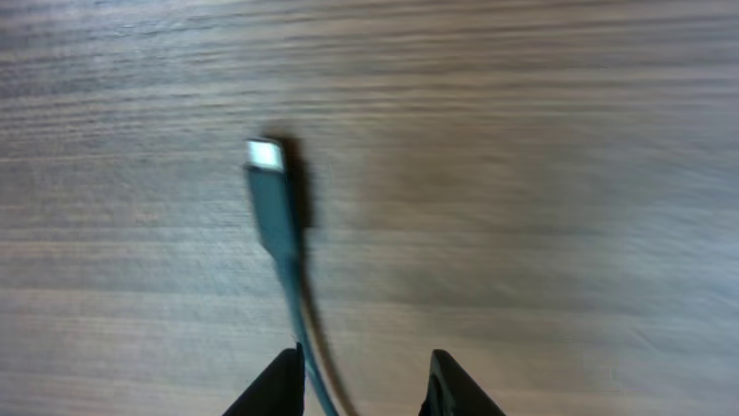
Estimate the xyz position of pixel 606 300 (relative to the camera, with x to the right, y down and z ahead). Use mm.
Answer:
(61, 24, 112)

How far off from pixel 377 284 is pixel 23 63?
10.4cm

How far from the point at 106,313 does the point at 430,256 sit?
114mm

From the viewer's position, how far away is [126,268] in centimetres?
13.4

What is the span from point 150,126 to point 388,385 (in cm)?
10.6

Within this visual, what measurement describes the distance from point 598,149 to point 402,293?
0.06m

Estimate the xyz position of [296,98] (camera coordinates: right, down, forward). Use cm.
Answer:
(-1.6, -2.4, 9.7)

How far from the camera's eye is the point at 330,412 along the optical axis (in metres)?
0.15

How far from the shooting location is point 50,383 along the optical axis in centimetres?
17.6

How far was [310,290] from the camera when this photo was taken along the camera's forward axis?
4.96 inches

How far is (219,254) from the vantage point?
124 millimetres

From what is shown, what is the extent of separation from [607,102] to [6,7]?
13.2 cm

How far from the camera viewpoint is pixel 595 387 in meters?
0.13

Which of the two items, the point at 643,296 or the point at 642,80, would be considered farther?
the point at 643,296

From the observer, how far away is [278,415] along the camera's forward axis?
0.232ft

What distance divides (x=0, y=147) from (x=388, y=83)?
0.11 meters

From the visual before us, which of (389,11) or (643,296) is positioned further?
(643,296)

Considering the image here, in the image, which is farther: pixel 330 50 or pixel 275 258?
pixel 275 258

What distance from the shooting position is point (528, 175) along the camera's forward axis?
3.84 inches

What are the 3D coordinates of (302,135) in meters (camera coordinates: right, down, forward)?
(-0.016, -0.017, 0.101)

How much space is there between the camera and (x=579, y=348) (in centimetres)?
12.1
